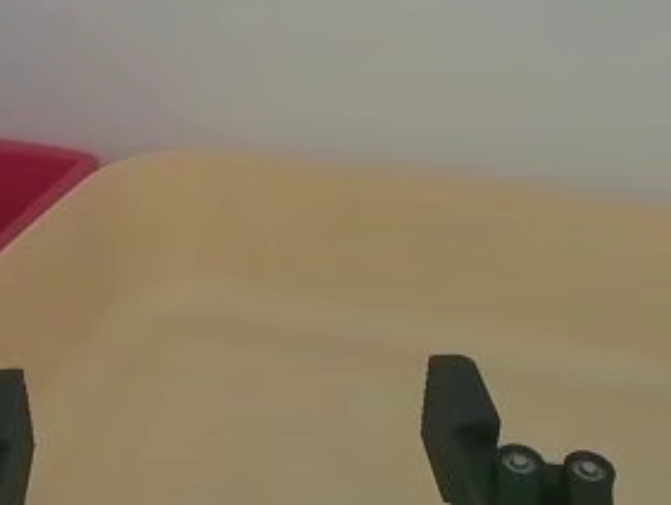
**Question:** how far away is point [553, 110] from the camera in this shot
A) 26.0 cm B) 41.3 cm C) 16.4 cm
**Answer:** B

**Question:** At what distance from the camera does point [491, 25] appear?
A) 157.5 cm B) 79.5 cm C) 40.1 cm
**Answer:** C

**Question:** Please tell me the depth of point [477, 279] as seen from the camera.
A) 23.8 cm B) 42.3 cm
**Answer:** B

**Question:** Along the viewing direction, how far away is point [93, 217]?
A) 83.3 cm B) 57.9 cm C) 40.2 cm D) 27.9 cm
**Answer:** C

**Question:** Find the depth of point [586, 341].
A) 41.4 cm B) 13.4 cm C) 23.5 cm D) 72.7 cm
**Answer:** A

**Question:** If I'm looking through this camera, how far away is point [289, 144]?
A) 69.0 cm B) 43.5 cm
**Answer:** B

